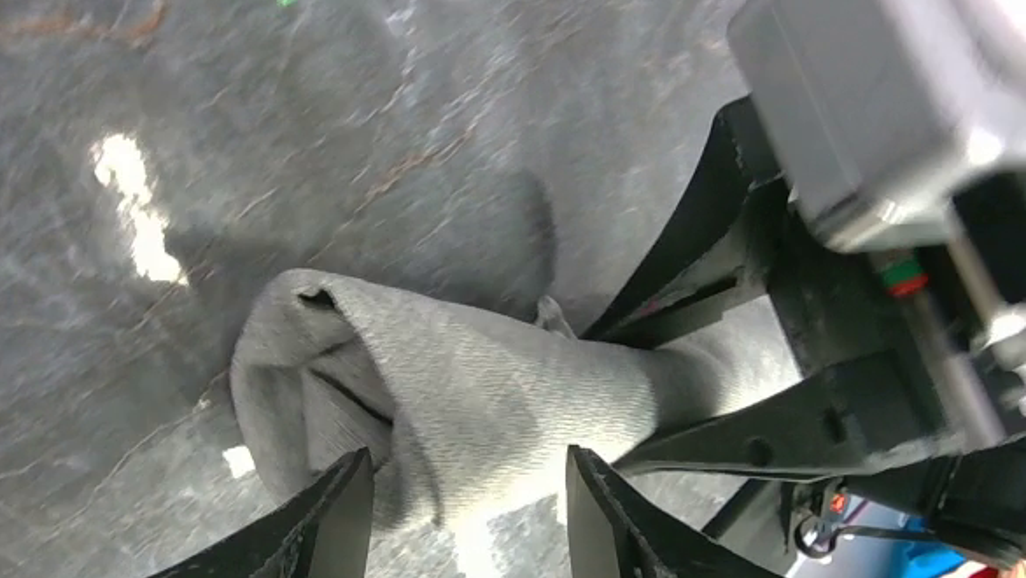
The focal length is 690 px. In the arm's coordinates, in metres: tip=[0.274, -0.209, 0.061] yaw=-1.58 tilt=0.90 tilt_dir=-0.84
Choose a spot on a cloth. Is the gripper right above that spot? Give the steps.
Cloth: pixel (468, 400)
Where the gripper would land: (462, 464)
Offset right in the picture ≈ 0.008 m
Offset up in the picture ≈ 0.011 m
Picture right, in the arm's axes = (cos(yaw), sin(yaw)) = (cos(-1.58), sin(-1.58)) = (-0.009, -1.000)
Picture up, in the arm's axes = (-sin(yaw), cos(yaw)) = (1.000, -0.009)
Move = offset right * picture right + offset up * picture up = 0.008 * (-0.009, -1.000) + 0.011 * (1.000, -0.009) = (0.011, -0.008) m
Goal = tip + move = (0.274, -0.209) + (0.011, -0.008) = (0.285, -0.217) m
Distance to move = sqrt(0.011^2 + (-0.008)^2) = 0.014 m
Lined up (within 0.02 m)? 0.014 < 0.02, so yes
